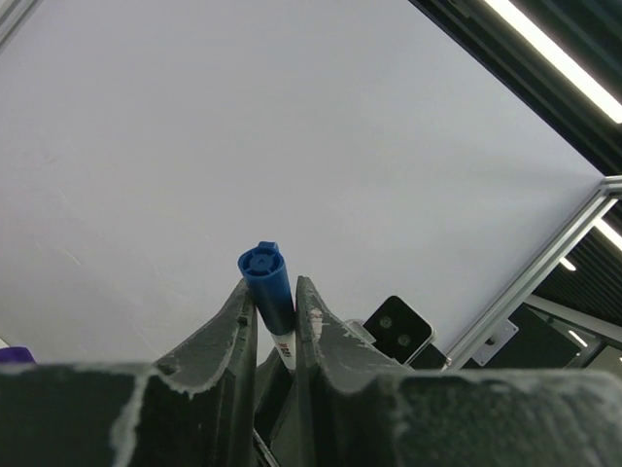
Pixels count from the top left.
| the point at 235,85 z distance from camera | 75 centimetres. |
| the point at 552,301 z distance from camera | 468 centimetres. |
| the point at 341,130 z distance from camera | 76 centimetres. |
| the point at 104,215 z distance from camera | 76 centimetres. |
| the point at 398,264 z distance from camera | 78 centimetres. |
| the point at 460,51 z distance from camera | 76 centimetres. |
